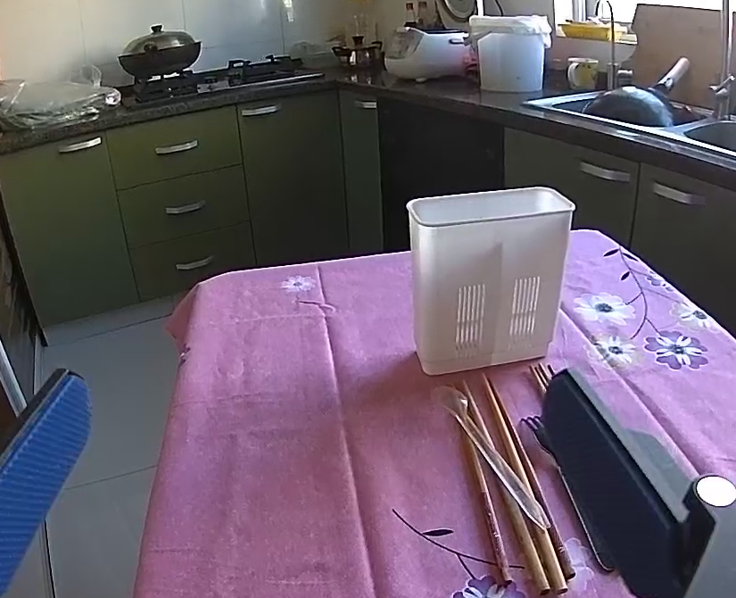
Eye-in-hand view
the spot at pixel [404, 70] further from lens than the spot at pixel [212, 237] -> no
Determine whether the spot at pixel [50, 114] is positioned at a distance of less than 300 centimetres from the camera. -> yes
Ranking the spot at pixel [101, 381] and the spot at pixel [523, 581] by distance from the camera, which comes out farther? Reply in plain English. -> The spot at pixel [101, 381] is deeper.
